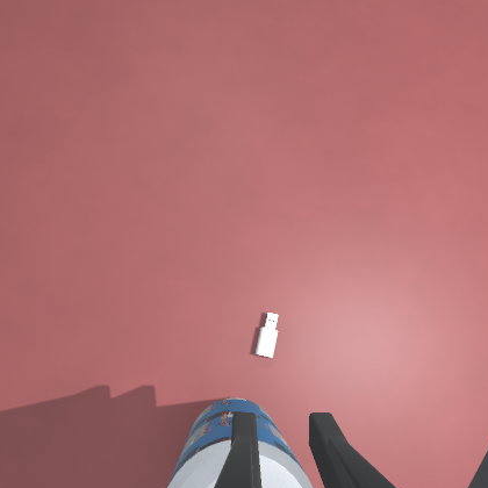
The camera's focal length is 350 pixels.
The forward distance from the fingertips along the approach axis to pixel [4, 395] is thirteen centimetres.
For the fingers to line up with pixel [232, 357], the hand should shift two centimetres to the left.
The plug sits fourteen centimetres from the gripper's fingertips.
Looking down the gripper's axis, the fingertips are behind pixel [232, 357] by fourteen centimetres.
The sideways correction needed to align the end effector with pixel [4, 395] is nineteen centimetres to the left.
